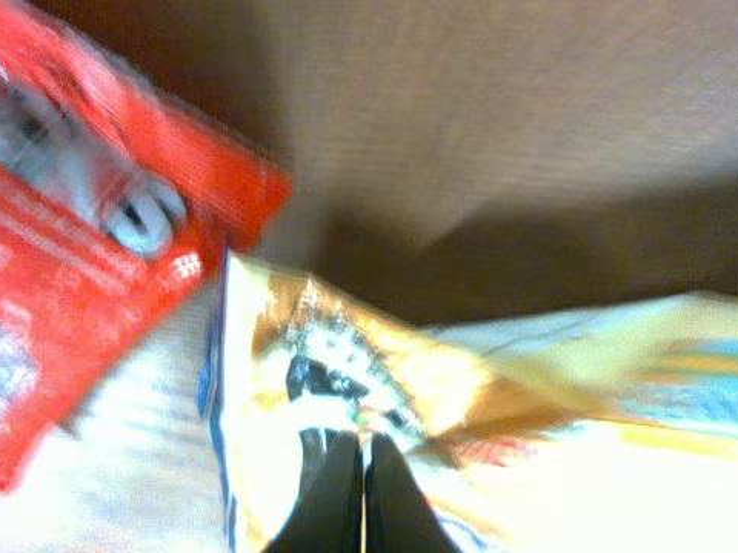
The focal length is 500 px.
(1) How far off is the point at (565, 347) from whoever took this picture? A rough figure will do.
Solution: 5 inches
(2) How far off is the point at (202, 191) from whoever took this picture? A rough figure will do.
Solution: 5 inches
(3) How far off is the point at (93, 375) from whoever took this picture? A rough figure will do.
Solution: 6 inches
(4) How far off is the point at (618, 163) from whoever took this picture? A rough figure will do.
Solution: 5 inches
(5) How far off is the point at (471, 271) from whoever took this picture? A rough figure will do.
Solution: 5 inches
